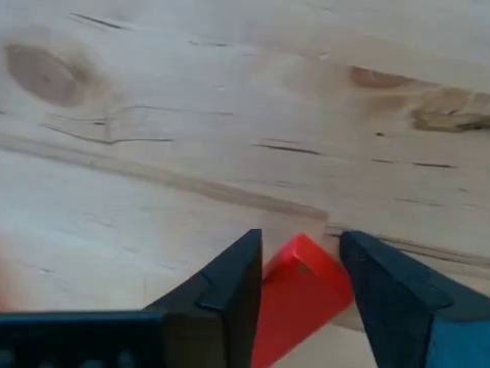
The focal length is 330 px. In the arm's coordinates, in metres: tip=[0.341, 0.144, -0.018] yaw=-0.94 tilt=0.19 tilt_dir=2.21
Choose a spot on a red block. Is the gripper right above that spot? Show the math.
Red block: pixel (299, 289)
Where the gripper would land: (312, 241)
Gap right in the picture ≈ -0.002 m
Gap up in the picture ≈ -0.007 m
Picture right, in the arm's axes = (cos(yaw), sin(yaw)) = (cos(-0.94), sin(-0.94)) = (0.590, -0.808)
Picture up, in the arm's axes = (-sin(yaw), cos(yaw)) = (0.808, 0.590)
Move = gap right × picture right + gap up × picture up = -0.002 × (0.590, -0.808) + (-0.007) × (0.808, 0.590) = (-0.007, -0.003) m
Goal = tip + move = (0.341, 0.144) + (-0.007, -0.003) = (0.334, 0.141) m
Length of the move = √((-0.007)² + (-0.003)²) = 0.008 m
Lined up (within 0.02 m)? 0.008 < 0.02, so yes
